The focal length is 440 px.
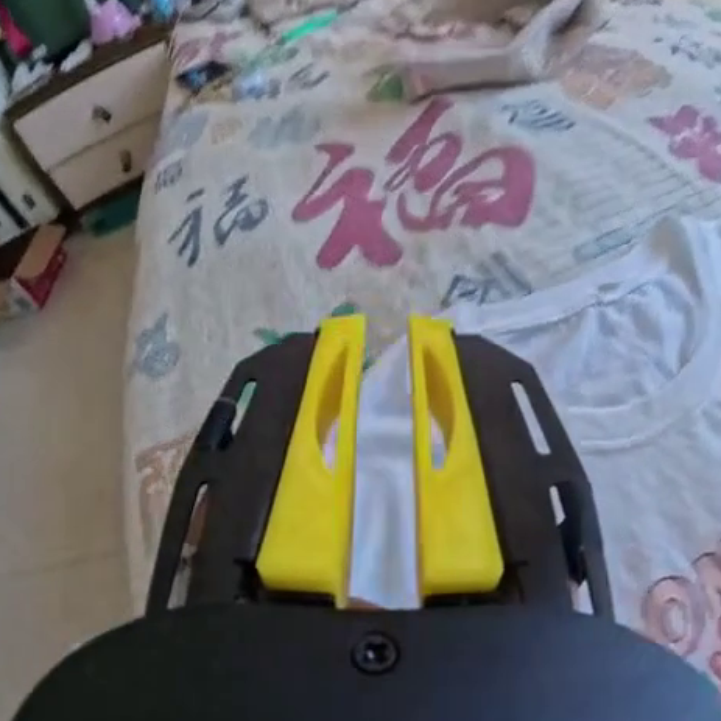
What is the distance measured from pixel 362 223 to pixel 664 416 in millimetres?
304

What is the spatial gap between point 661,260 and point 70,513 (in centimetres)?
117.7

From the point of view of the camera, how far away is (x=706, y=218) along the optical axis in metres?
0.305

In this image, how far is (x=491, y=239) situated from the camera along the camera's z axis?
342 mm

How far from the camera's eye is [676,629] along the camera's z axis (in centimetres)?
17.6

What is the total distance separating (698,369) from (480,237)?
0.200m

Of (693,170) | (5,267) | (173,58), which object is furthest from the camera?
(5,267)

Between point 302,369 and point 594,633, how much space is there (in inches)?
3.06

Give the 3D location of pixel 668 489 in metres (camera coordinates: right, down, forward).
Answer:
(0.178, 0.081, 0.214)

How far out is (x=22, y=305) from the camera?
1224 millimetres

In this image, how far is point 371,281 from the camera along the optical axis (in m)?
0.360

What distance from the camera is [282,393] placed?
9.6 cm

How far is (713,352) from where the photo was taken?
245mm

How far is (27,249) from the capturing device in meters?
1.174

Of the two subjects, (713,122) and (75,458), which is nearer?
(713,122)

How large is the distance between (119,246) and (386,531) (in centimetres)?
144.1

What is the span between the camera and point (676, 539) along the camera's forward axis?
19.9cm

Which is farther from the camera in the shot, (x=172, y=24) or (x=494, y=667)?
(x=172, y=24)

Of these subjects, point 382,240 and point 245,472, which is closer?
point 245,472

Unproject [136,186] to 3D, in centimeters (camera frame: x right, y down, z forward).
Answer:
(-78.8, -58.1, 132.7)

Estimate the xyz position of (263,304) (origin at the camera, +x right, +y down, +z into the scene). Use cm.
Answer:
(-8.5, -4.8, 37.6)

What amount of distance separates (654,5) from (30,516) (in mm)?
1844

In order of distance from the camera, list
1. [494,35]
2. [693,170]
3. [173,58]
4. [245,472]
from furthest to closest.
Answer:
[173,58]
[494,35]
[693,170]
[245,472]
